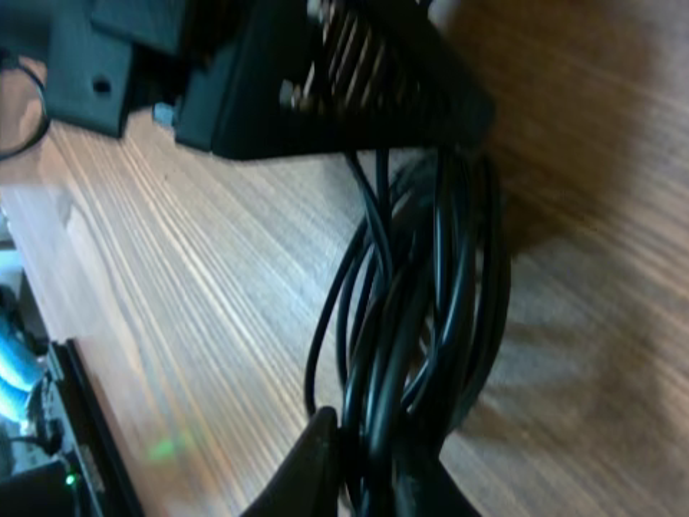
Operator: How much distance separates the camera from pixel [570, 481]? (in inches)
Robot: 5.2in
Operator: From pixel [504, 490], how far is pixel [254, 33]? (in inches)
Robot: 5.9in
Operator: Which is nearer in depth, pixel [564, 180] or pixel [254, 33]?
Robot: pixel [254, 33]
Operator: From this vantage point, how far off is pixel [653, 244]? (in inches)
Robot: 4.5in
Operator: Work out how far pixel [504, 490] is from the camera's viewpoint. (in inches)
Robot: 5.8in
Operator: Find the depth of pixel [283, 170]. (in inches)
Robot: 8.7in
